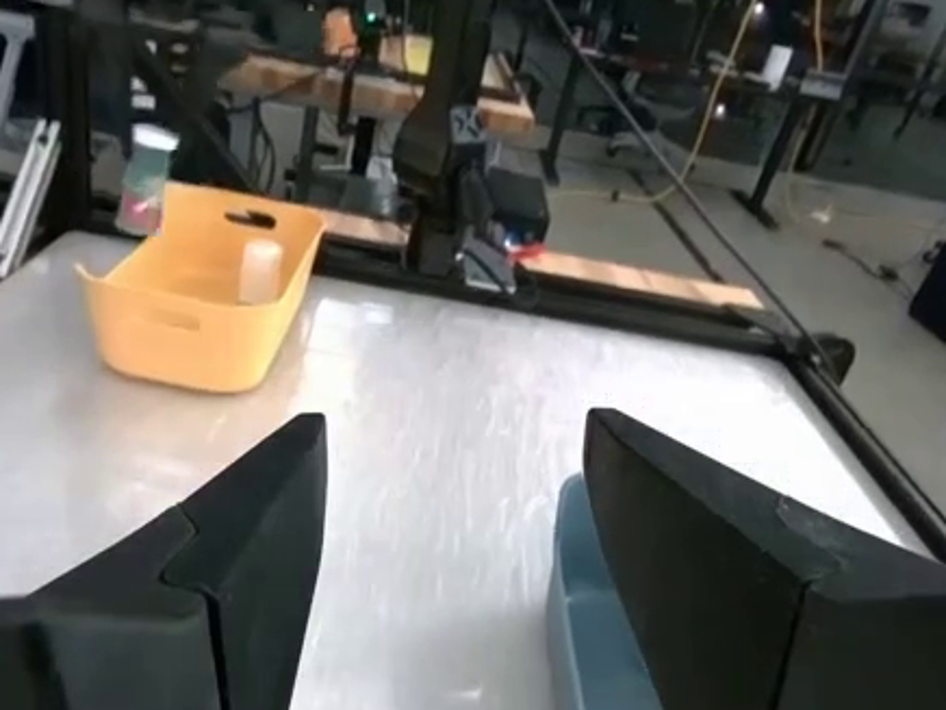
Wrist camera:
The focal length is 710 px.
the yellow bin at 179,335 offset from gripper (L/R) ... left 6 in
fingertip plane to the yellow bin at 179,335 ... 13 in
